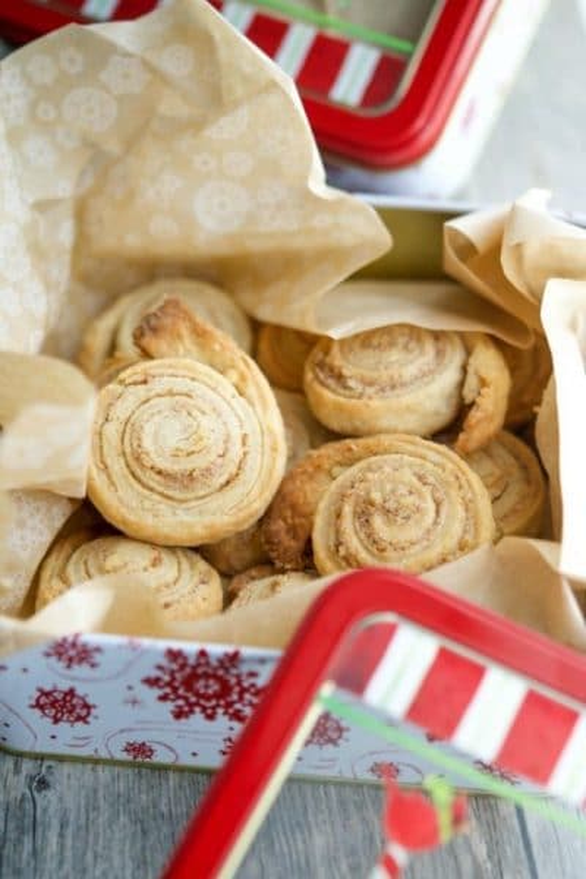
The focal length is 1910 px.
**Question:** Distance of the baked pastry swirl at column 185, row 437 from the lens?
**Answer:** 48.8 centimetres

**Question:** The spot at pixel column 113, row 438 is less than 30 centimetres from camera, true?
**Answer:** nope

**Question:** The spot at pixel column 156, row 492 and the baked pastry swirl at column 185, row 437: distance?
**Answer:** 1.6 centimetres

